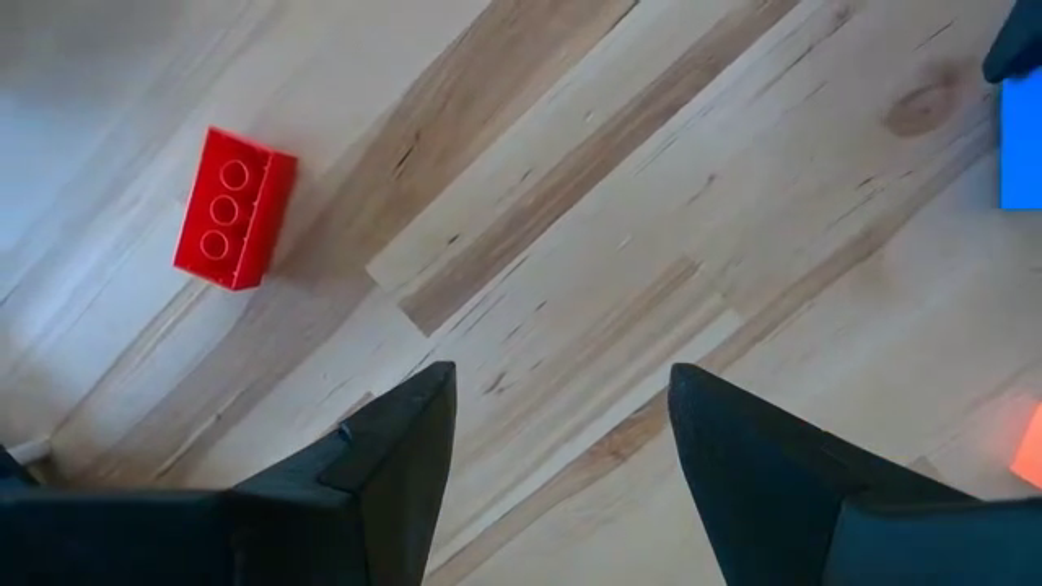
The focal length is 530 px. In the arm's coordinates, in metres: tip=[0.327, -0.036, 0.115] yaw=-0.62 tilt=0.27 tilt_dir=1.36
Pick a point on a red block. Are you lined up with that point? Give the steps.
Red block: pixel (245, 179)
Where the gripper would land: (580, 310)
Gap right in the image ≈ -0.146 m
Gap up in the image ≈ 0.059 m
Image right, in the arm's axes = (cos(yaw), sin(yaw)) = (cos(-0.62), sin(-0.62)) = (0.814, -0.581)
Image up, in the arm's axes = (-sin(yaw), cos(yaw)) = (0.581, 0.814)
Move = gap right · image right + gap up · image up = -0.146 · (0.814, -0.581) + 0.059 · (0.581, 0.814) = (-0.085, 0.133) m
New position = tip + move = (0.327, -0.036) + (-0.085, 0.133) = (0.242, 0.097) m
Distance to move = √((-0.085)² + 0.133²) = 0.158 m
Lined up (within 0.02 m)? 0.158 ≥ 0.02, so no
